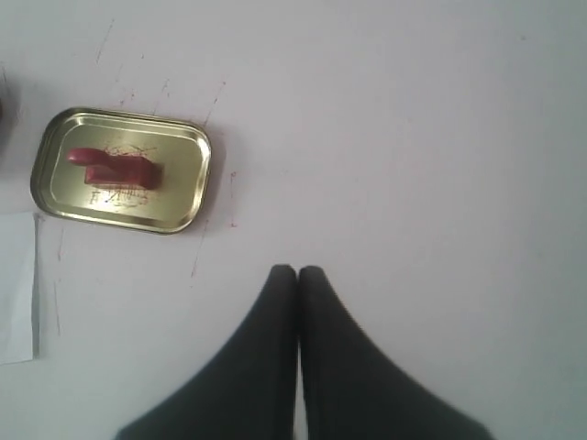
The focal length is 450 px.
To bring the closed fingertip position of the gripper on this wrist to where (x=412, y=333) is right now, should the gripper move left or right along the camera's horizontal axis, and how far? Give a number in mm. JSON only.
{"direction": "right", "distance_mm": 80}

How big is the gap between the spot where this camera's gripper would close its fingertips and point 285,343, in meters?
0.03

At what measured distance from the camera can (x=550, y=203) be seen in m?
0.31

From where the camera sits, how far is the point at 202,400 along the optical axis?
0.220 ft

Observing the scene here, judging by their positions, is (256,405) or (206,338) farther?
(206,338)

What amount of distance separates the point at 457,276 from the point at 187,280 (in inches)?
7.47

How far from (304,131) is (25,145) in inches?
9.09

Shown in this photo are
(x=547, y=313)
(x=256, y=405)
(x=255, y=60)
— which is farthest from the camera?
(x=255, y=60)

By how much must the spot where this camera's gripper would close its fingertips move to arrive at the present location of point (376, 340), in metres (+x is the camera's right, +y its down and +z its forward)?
(0.057, 0.063, 0.184)

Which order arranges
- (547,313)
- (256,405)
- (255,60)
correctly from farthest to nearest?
(255,60) > (547,313) > (256,405)

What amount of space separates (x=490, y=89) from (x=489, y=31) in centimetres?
4.9

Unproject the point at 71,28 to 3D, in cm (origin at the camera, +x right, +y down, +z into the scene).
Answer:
(-19.5, -15.0, 40.3)

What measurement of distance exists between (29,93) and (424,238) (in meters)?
0.34

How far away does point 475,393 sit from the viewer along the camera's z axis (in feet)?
0.95

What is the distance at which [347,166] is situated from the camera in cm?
33.8

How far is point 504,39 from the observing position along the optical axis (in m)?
0.35

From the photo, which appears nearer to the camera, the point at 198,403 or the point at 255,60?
the point at 198,403

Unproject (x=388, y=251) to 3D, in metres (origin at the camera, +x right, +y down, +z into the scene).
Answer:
(0.068, 0.037, 0.318)

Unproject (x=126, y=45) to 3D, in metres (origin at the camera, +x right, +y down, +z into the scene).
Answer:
(-0.143, -0.132, 0.391)

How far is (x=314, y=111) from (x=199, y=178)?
0.10 m

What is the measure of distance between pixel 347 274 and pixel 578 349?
0.493 ft

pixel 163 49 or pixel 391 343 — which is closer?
pixel 391 343

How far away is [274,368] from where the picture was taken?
77 mm

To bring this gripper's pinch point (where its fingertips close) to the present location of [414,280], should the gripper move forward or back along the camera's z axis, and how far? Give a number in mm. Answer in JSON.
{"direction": "forward", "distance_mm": 191}

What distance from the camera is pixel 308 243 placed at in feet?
1.07

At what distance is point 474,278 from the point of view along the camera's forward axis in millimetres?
306

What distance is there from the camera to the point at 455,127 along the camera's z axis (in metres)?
0.33
